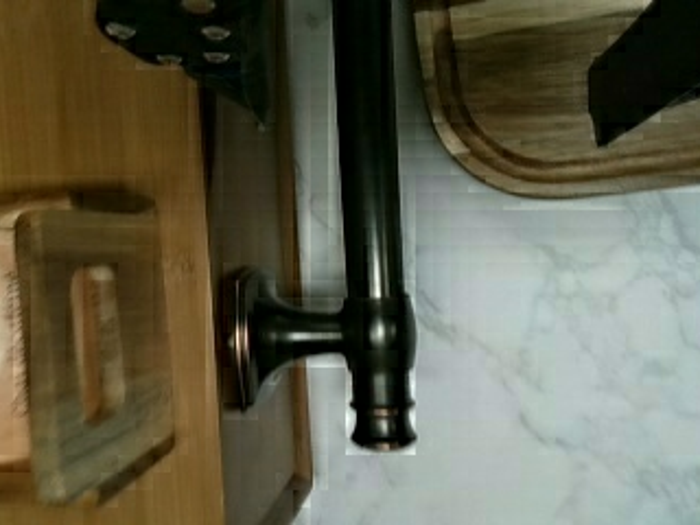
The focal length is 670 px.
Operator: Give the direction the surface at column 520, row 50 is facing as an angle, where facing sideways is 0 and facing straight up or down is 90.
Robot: 88°
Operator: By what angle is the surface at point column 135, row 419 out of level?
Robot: 89°
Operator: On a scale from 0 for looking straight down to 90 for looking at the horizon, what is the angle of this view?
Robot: 9°
